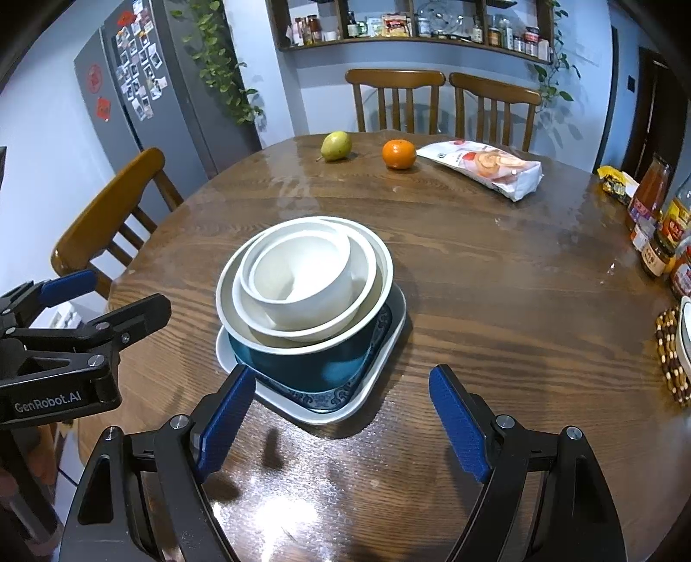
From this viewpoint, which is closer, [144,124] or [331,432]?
[331,432]

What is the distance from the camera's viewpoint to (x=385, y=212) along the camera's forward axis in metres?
0.353

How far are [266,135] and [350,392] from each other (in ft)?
5.000

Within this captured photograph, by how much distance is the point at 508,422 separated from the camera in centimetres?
7.1

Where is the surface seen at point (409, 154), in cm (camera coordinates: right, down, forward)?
(11.3, -24.0, 39.8)

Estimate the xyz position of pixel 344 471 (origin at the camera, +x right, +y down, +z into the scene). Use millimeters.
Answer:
(1, 133, 169)

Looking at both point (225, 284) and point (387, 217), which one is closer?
point (225, 284)

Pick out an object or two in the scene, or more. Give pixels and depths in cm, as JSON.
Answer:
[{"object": "square white plate", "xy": [367, 389], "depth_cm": 18.7}, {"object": "round dark wooden table", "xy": [496, 276], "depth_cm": 26.2}]

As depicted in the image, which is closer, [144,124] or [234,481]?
[234,481]

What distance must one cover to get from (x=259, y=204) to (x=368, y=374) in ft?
1.120

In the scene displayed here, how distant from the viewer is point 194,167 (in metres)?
1.029

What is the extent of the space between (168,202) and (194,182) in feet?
2.150

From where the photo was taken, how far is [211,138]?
1005mm

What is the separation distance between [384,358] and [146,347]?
0.281 metres

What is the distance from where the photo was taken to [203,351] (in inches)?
9.80

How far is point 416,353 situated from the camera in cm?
22.3

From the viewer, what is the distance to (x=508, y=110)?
811mm

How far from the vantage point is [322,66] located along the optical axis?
1.008m
